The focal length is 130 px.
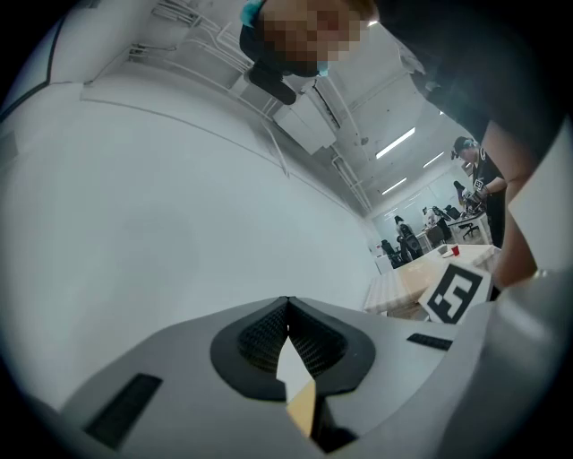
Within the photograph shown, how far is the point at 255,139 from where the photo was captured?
117.0 cm

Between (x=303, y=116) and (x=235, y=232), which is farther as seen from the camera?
(x=303, y=116)

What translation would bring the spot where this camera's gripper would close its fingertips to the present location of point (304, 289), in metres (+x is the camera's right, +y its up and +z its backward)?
(0.086, -0.236, -0.521)

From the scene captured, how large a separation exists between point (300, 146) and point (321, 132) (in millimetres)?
687

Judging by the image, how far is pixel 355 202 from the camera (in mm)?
4944

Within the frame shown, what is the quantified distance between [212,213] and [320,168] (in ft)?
10.271

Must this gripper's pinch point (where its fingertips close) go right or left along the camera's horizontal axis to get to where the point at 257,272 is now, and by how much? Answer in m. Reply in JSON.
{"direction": "left", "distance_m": 0.115}

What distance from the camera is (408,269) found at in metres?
1.117

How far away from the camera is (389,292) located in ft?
2.900

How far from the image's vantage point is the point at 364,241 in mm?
2707

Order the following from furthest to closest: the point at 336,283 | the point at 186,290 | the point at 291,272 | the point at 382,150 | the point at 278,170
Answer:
1. the point at 382,150
2. the point at 278,170
3. the point at 336,283
4. the point at 291,272
5. the point at 186,290

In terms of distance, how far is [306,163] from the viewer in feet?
7.731

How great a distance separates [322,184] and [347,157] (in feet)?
5.785

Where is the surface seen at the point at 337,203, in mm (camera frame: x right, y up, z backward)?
(956, 509, -2402)

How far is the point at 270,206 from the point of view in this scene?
2.547 feet

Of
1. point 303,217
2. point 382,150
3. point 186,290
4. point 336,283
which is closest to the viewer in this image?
point 186,290

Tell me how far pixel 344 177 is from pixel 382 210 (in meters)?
4.655

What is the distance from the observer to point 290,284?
57.9cm

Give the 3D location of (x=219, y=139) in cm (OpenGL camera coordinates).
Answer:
(-43.5, 60.2, -74.3)

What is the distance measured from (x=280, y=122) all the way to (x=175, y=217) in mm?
1697

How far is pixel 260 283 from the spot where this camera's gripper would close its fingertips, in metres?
0.405

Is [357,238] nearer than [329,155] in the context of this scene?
Yes

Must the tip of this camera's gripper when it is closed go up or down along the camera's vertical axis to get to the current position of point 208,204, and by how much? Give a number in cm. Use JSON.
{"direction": "up", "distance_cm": 15.2}

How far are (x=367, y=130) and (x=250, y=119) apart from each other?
2590mm

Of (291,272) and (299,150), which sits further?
(299,150)

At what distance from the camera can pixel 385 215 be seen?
5.722m

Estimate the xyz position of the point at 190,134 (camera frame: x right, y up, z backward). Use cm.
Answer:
(-52.8, 52.9, -56.3)
